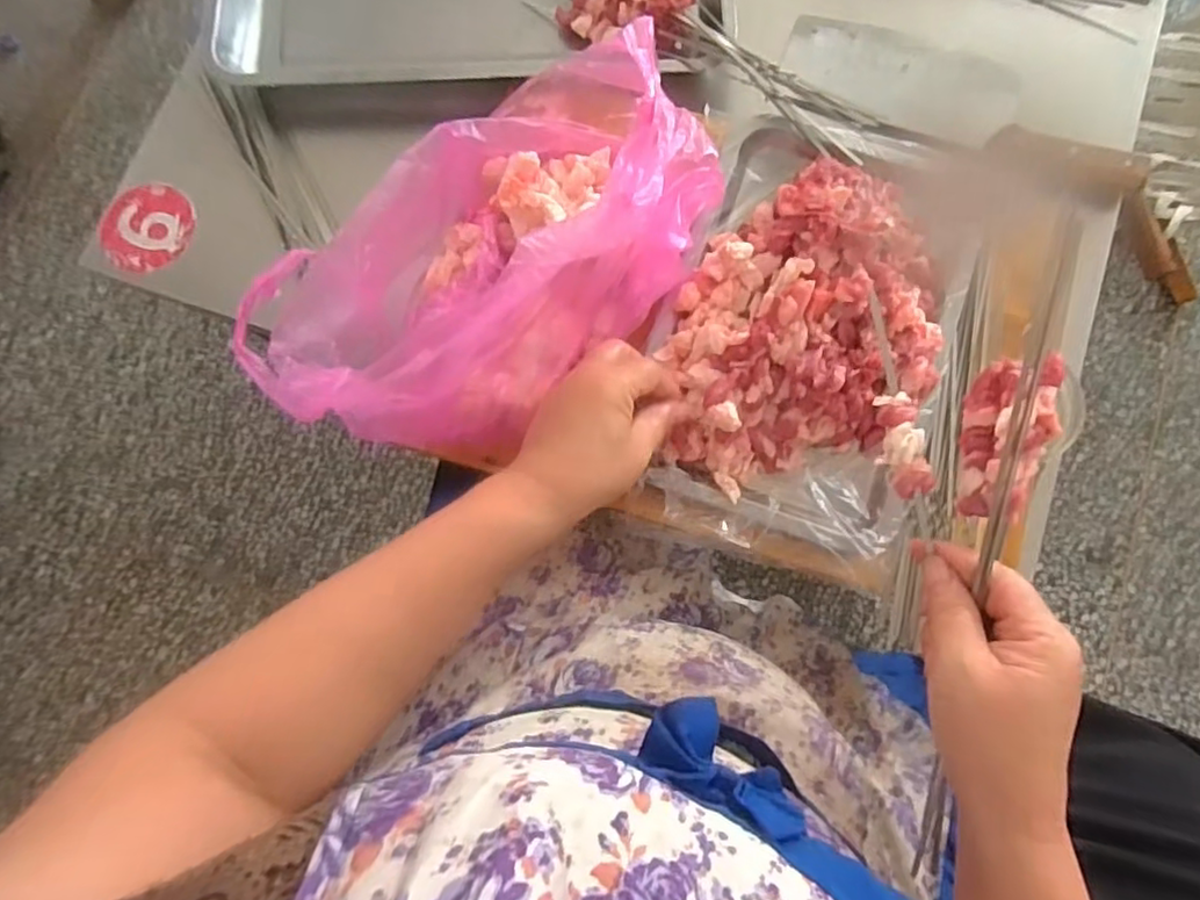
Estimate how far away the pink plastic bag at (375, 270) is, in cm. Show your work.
Opposite edges: (244, 371), (651, 25)
Physical span ~ 35.7 cm
Span in the image = sqrt((651 - 244)**2 + (371 - 25)**2) = 534 px
Focal length ~ 720 px
Distance from the camera = focal length * physical span / span in the image = 720 * 35.7 / 534 = 48.1 cm
